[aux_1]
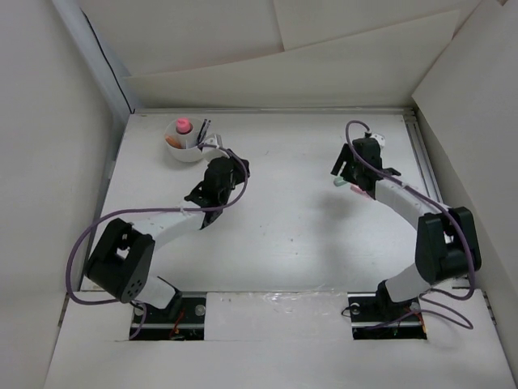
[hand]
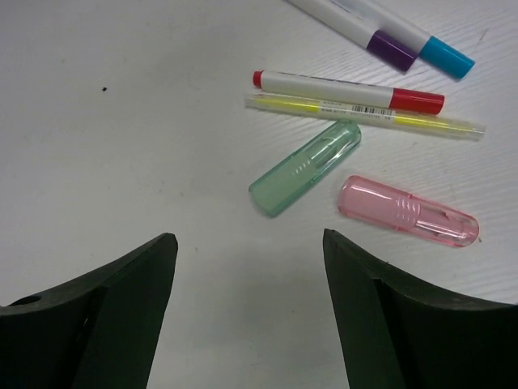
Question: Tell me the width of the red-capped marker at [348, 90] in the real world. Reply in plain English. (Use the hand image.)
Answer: My estimate is 1.3 centimeters.

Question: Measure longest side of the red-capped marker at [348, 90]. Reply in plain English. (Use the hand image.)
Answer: Looks like 12.5 centimeters.

